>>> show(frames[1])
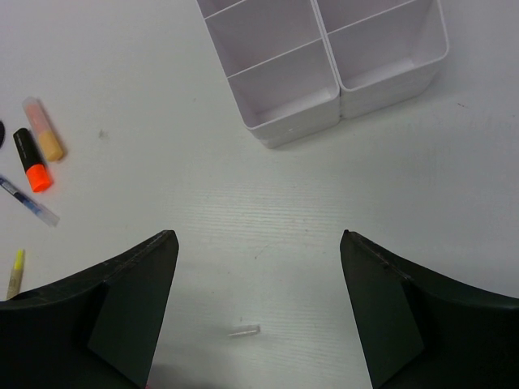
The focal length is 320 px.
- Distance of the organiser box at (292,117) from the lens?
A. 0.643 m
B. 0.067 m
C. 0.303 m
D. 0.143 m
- C. 0.303 m
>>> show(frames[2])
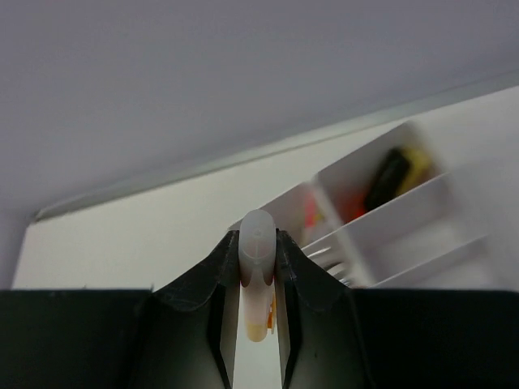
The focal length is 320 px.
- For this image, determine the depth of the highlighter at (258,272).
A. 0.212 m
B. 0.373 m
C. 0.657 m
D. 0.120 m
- D. 0.120 m
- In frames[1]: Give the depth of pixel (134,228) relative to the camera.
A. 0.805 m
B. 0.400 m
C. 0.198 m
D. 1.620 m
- B. 0.400 m
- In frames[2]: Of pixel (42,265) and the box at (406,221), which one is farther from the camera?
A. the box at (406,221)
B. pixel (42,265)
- B. pixel (42,265)
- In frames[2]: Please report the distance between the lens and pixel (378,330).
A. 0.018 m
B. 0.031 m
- B. 0.031 m
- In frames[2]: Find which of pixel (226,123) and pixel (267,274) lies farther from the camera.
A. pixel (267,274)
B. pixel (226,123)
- B. pixel (226,123)
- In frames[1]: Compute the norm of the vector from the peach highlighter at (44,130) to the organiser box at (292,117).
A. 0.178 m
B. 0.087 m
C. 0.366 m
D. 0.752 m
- C. 0.366 m
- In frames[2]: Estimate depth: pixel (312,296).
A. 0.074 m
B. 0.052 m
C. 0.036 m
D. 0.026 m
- A. 0.074 m
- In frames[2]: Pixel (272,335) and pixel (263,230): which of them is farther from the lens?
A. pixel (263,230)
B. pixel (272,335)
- B. pixel (272,335)
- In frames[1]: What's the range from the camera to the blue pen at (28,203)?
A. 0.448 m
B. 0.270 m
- A. 0.448 m
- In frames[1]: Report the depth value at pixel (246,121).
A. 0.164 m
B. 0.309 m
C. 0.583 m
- B. 0.309 m
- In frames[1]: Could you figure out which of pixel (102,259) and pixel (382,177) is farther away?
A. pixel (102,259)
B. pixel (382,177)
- A. pixel (102,259)
